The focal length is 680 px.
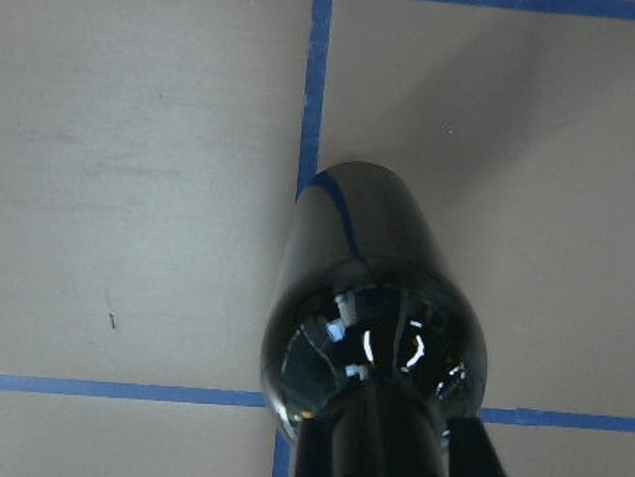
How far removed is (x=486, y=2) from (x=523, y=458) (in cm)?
27.2

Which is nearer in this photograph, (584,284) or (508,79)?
(508,79)

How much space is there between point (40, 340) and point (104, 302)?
4.5 cm

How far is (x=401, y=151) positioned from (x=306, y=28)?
81mm

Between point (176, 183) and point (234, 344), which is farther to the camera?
point (234, 344)

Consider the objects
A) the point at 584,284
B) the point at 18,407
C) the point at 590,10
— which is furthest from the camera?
the point at 18,407

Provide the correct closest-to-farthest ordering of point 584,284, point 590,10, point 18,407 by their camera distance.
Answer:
point 590,10, point 584,284, point 18,407

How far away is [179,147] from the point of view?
359 mm

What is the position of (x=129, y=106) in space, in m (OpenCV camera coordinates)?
(-0.097, -0.069, 0.352)

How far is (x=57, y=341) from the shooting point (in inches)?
15.55

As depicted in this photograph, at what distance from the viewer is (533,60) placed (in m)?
0.34

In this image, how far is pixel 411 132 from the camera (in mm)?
355

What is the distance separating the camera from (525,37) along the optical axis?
1.112 ft

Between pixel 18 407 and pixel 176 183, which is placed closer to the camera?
pixel 176 183

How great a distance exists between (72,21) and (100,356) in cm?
18.6

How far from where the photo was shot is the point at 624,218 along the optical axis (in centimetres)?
36.9

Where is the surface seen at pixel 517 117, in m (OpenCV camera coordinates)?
(0.105, -0.064, 0.352)

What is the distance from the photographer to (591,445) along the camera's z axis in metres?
0.42

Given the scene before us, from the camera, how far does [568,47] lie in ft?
1.12

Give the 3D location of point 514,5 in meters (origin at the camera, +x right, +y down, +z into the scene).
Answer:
(0.099, -0.118, 0.334)

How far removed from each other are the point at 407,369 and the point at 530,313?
214 millimetres

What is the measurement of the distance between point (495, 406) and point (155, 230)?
224mm

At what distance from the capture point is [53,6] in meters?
0.34
